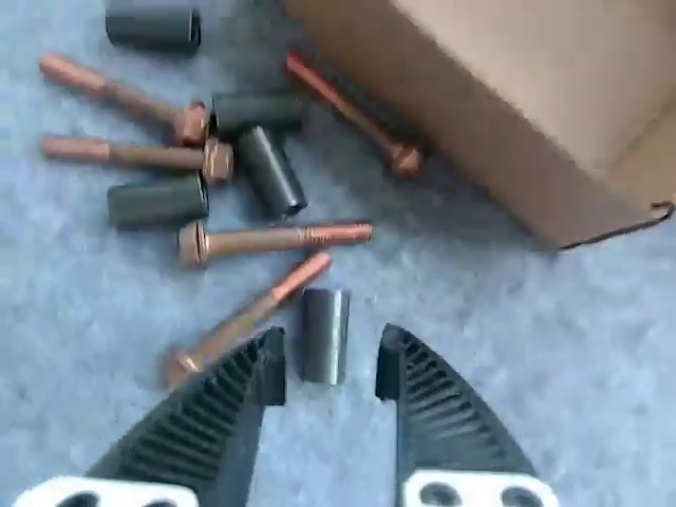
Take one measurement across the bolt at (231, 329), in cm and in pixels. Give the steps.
True size: about 7.5 cm
Edges: (163, 379), (330, 259)
Apparent size = sqrt((330 - 163)^2 + (379 - 259)^2) = 206 px
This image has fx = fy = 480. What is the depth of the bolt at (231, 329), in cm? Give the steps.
Distance from the camera = focal length * true size / apparent size = 480 * 7.5 / 206 = 17.5 cm
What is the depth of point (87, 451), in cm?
17.6
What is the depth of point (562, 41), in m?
0.22
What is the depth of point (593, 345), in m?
0.20
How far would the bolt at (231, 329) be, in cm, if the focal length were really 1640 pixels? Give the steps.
Distance from the camera = focal length * true size / apparent size = 1640 * 7.5 / 206 = 59.7 cm
